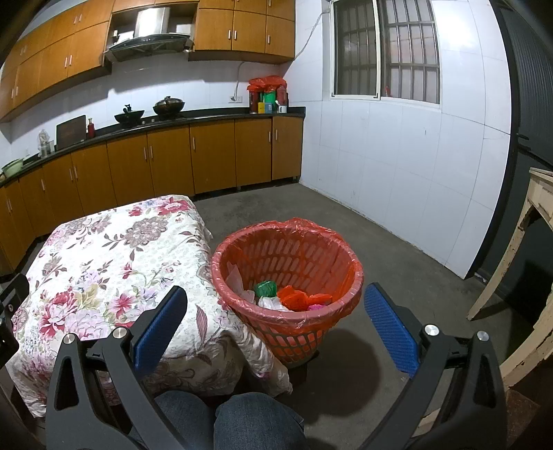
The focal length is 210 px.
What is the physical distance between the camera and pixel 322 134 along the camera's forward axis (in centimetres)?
187.6

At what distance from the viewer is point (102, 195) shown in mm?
1382

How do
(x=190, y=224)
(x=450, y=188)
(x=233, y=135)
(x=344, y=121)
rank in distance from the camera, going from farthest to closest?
1. (x=233, y=135)
2. (x=344, y=121)
3. (x=450, y=188)
4. (x=190, y=224)

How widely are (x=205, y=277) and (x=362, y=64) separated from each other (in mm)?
2089

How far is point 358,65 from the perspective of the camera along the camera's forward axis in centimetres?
145.3

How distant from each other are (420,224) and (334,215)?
70.2cm

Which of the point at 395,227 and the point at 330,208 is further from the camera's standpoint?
the point at 330,208

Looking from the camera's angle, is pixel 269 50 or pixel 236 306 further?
pixel 269 50

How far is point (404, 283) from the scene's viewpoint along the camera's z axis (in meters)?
0.979

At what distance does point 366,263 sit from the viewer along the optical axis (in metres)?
1.149

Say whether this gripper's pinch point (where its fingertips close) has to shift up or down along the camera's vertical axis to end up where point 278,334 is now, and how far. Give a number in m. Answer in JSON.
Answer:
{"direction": "down", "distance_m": 0.131}

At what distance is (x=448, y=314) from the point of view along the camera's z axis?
2.432ft

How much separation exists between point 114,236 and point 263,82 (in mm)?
2268

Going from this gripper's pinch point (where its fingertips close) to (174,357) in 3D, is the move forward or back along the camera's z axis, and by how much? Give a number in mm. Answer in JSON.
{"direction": "forward", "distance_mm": 94}

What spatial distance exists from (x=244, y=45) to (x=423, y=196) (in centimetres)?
209.3

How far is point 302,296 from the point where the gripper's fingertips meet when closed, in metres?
0.328

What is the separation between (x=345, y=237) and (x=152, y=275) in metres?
1.278

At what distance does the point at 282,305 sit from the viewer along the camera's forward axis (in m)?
0.422

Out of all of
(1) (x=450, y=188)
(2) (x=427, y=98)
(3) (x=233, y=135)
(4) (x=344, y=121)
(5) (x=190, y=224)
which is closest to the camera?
(5) (x=190, y=224)

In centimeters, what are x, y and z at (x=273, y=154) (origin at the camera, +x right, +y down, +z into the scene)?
(-2.2, -71.2, 207.6)

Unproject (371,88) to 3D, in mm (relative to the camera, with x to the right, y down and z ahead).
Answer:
(827, -1186, 1438)

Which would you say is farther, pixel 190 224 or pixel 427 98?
pixel 427 98

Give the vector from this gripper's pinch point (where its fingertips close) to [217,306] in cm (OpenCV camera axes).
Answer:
(-8.8, 8.4, 16.0)

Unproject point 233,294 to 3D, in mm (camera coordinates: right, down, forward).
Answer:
(-64, 104, 305)

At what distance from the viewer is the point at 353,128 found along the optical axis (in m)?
1.550

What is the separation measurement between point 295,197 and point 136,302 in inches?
72.28

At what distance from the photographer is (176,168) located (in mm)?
1670
